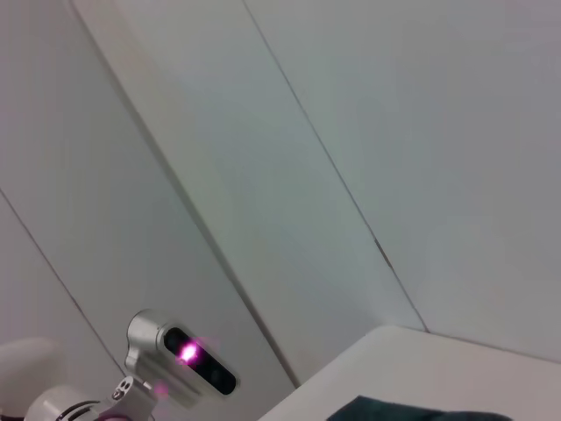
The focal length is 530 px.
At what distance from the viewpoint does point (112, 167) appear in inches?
53.85

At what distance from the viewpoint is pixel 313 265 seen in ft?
2.889

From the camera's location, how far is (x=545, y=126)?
0.395 metres

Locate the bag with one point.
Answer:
(413, 410)

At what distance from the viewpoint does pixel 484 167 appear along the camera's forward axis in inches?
18.34

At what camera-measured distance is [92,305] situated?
1.371m

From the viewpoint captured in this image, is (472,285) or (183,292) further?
(183,292)

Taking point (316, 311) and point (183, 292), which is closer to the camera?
point (316, 311)

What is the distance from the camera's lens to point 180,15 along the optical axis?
76.9 centimetres

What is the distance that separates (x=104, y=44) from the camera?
4.038 ft

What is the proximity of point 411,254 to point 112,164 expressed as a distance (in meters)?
0.962

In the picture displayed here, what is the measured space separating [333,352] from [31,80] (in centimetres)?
97.0

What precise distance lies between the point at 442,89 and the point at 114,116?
3.559 feet

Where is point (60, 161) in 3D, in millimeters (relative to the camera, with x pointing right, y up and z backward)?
(-565, 126, -1336)

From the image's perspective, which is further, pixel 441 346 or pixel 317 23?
pixel 441 346

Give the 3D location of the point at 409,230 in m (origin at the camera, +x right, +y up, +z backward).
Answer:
(0.141, -0.020, -0.606)

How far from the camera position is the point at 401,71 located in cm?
47.9

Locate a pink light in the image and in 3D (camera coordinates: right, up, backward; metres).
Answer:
(189,354), at (-0.072, -0.106, -0.396)

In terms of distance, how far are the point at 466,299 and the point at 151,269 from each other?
38.67 inches
